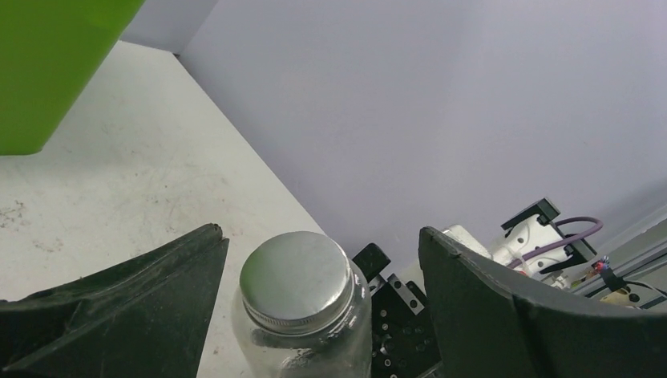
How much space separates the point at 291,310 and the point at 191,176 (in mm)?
509

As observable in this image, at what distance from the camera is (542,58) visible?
2.288 feet

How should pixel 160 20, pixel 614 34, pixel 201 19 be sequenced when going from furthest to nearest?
pixel 201 19
pixel 160 20
pixel 614 34

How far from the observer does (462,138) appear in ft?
2.470

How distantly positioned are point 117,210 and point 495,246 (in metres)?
0.500

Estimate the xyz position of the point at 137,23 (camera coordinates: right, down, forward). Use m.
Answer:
(-0.413, -0.349, 0.725)

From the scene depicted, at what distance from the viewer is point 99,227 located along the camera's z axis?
0.415 metres

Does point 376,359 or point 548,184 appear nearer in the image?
point 376,359

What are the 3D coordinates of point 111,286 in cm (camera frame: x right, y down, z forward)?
(-5.1, 2.3, 7.9)

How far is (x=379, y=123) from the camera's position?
793 millimetres

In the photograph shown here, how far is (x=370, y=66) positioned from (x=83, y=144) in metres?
0.564

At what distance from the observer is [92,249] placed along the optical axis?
0.391 meters

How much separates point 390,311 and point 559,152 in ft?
2.122

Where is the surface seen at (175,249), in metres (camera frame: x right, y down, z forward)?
(-0.049, 0.019, 0.107)

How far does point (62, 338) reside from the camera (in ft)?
0.197

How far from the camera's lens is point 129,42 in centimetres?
74.4

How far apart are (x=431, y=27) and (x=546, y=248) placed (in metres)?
0.510

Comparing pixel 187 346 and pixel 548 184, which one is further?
pixel 548 184

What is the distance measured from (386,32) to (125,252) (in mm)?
646

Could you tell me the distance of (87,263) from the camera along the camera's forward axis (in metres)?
0.377

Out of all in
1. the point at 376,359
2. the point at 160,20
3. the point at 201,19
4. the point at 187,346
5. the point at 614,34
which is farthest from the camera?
the point at 201,19

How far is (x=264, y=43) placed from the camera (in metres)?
0.833

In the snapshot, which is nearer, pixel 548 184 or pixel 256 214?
pixel 256 214
